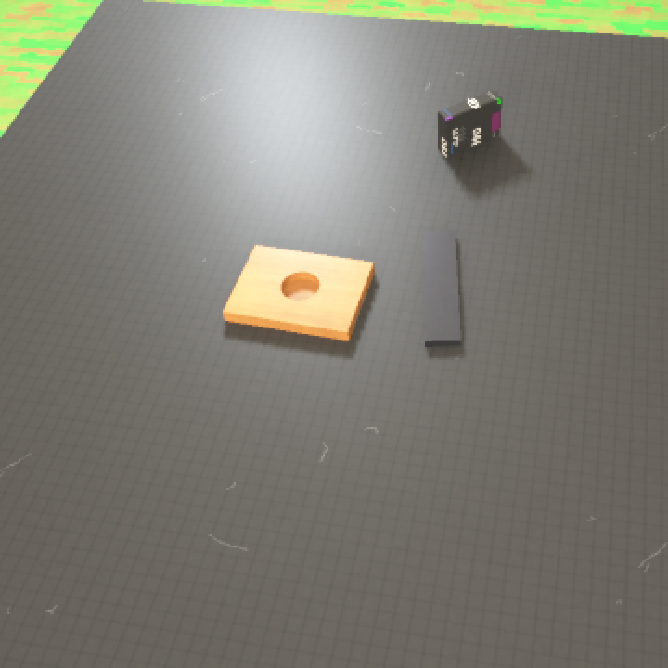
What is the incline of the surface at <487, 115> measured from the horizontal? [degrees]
90 deg
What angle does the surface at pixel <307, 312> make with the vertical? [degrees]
90 deg
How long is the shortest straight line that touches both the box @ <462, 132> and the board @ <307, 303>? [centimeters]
14cm
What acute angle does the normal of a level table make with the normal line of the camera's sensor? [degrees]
41 deg
